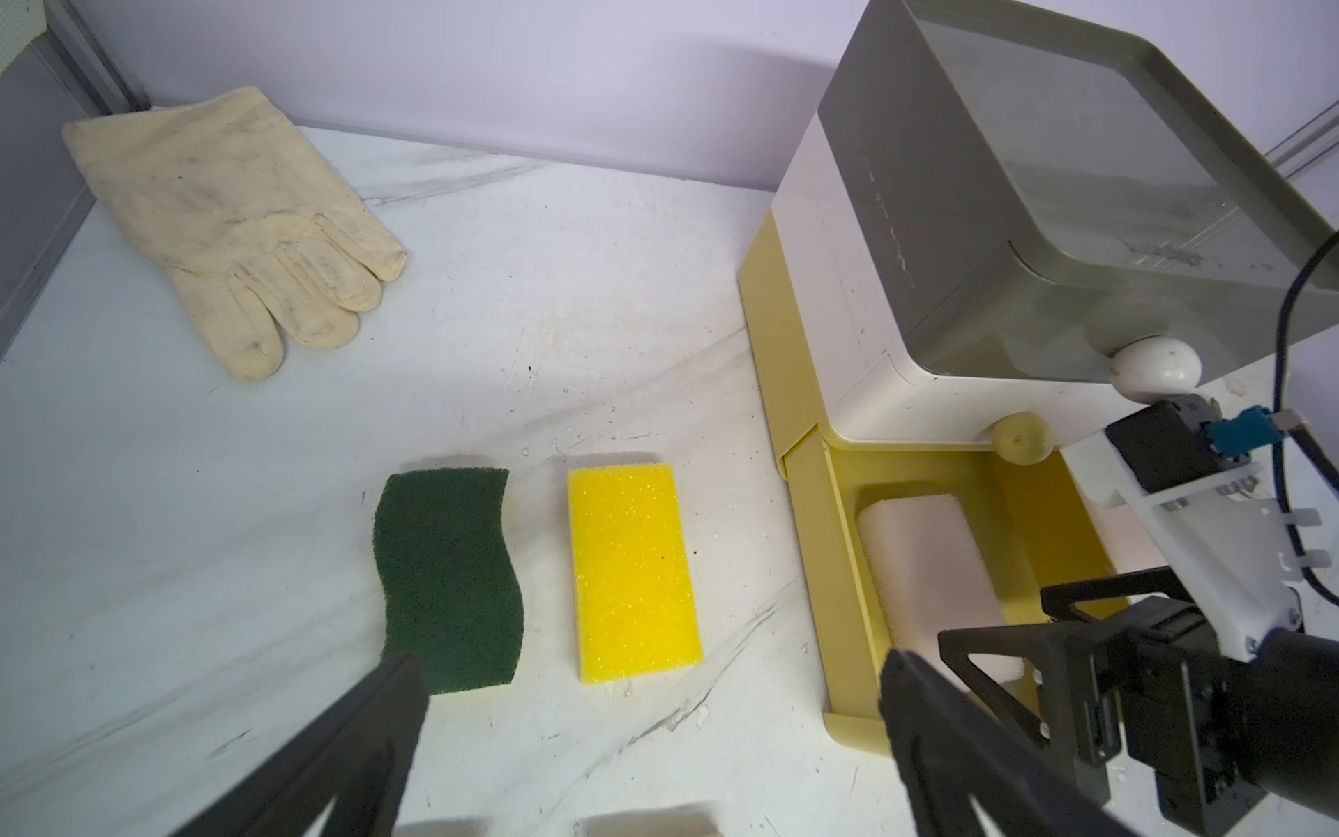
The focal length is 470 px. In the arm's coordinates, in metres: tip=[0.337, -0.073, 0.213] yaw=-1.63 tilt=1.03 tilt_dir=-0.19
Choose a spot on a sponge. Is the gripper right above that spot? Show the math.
Sponge: at (920, 565)
Going straight down, the gripper lands at: (582, 703)
Offset right in the image ≈ 0.211 m
Offset up in the image ≈ 0.073 m
Image right, in the arm's axes = (cos(yaw), sin(yaw)) = (cos(-1.63), sin(-1.63)) = (-0.059, -0.998)
Image up, in the arm's axes = (-sin(yaw), cos(yaw)) = (0.998, -0.059)
Move = offset right × image right + offset up × image up = 0.211 × (-0.059, -0.998) + 0.073 × (0.998, -0.059) = (0.060, -0.215) m
Goal = tip + move = (0.337, -0.073) + (0.060, -0.215) = (0.397, -0.288) m
Distance to move = √(0.060² + (-0.215)²) = 0.223 m
Lined up (within 0.02 m)? 0.223 ≥ 0.02, so no
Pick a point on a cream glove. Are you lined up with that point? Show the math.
Cream glove: at (233, 217)
Going straight down, the gripper lands at: (582, 703)
Offset right in the image ≈ -0.273 m
Offset up in the image ≈ 0.281 m
Image right, in the arm's axes = (cos(yaw), sin(yaw)) = (cos(-1.63), sin(-1.63)) = (-0.059, -0.998)
Image up, in the arm's axes = (-sin(yaw), cos(yaw)) = (0.998, -0.059)
Move = offset right × image right + offset up × image up = -0.273 × (-0.059, -0.998) + 0.281 × (0.998, -0.059) = (0.297, 0.256) m
Goal = tip + move = (0.337, -0.073) + (0.297, 0.256) = (0.634, 0.183) m
Distance to move = √(0.297² + 0.256²) = 0.392 m
Lined up (within 0.02 m)? 0.392 ≥ 0.02, so no
